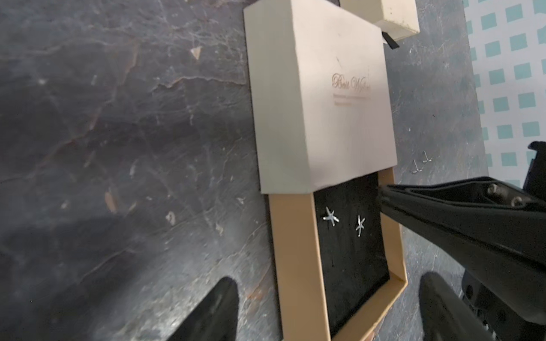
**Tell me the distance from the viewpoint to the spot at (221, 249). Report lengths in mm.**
around 141 mm

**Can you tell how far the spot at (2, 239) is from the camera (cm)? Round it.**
around 10 cm

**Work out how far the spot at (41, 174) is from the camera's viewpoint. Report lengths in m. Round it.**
around 0.10 m

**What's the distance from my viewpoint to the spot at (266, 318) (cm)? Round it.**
around 16 cm

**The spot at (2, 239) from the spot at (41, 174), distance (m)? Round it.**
around 0.02 m

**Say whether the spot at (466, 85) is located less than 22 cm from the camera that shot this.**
no

